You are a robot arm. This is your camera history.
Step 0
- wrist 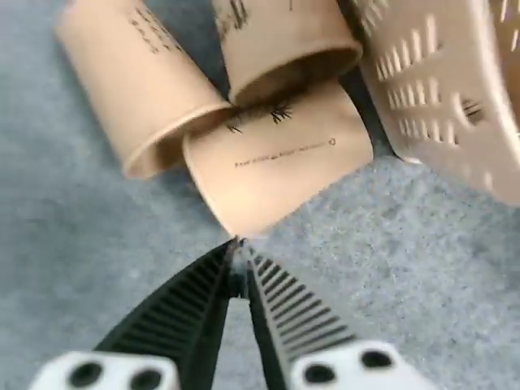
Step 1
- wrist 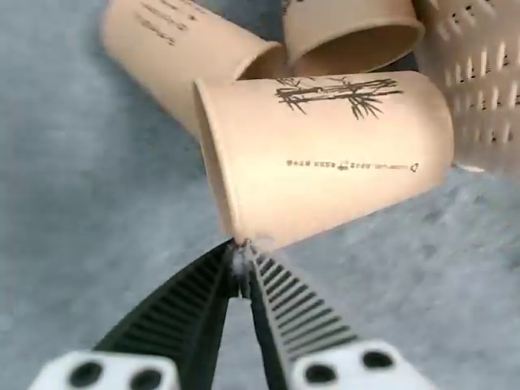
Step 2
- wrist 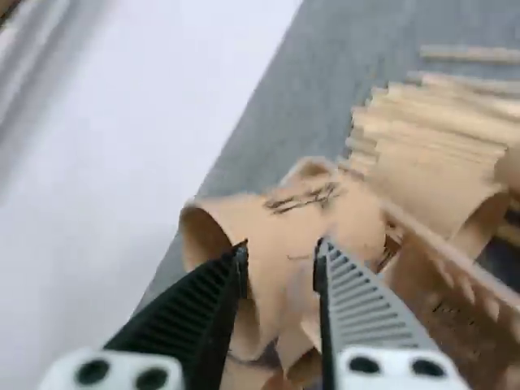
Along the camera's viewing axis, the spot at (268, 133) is 435mm out.
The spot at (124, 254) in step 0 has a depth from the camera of 263mm.
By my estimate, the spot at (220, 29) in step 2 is 421mm from the camera.
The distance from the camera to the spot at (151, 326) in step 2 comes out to 89mm.
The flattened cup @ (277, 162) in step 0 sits 186mm from the camera.
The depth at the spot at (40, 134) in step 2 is 330mm.
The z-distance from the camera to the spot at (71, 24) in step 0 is 198mm.
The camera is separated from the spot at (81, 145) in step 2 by 358mm.
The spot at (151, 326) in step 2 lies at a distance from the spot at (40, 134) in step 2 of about 307mm.
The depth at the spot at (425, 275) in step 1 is 242mm.
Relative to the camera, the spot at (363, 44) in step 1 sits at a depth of 203mm.
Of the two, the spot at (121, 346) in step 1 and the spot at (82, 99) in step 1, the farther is the spot at (82, 99) in step 1.
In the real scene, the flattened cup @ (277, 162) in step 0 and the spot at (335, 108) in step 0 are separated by 41mm, point to point.
